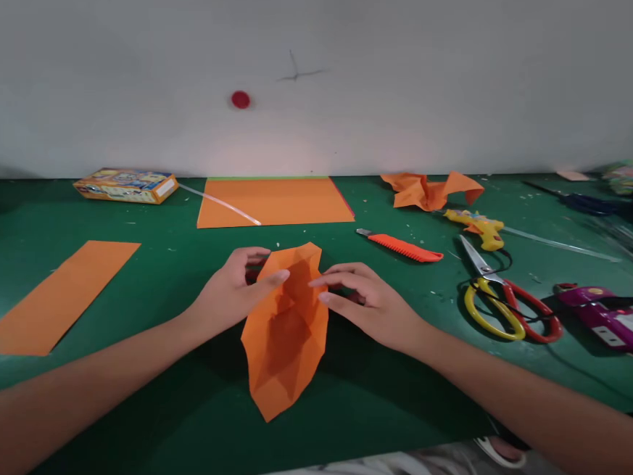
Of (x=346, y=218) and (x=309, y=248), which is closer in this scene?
(x=309, y=248)

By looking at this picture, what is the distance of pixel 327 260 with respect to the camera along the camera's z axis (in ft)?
1.213

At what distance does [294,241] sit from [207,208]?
199 millimetres

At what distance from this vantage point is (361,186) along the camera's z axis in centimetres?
57.6

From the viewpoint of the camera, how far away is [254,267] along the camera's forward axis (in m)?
0.310

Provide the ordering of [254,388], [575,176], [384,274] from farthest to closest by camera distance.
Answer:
[575,176]
[384,274]
[254,388]

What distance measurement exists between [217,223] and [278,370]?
319 millimetres

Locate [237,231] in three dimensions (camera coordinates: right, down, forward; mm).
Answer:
(-142, -14, 407)

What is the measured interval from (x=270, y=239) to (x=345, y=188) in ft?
0.887

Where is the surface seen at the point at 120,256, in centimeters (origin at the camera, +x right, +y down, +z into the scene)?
(-30.2, 3.8, 33.0)

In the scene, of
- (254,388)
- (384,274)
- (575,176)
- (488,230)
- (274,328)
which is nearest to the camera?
(254,388)

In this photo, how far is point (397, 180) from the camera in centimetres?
60.2

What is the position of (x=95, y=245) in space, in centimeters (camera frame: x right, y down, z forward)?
(-34.9, 1.6, 33.6)

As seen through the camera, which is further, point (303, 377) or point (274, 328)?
point (274, 328)

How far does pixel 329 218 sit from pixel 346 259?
12.8cm

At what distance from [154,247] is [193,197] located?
184 millimetres

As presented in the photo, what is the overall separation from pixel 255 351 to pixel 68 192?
0.573 metres

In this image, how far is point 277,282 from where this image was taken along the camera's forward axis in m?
0.249

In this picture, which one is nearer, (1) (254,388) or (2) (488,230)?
(1) (254,388)

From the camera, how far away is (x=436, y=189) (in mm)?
563

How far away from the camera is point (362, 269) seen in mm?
287

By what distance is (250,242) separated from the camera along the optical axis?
1.273 feet

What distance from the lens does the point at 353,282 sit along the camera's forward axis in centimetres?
25.8
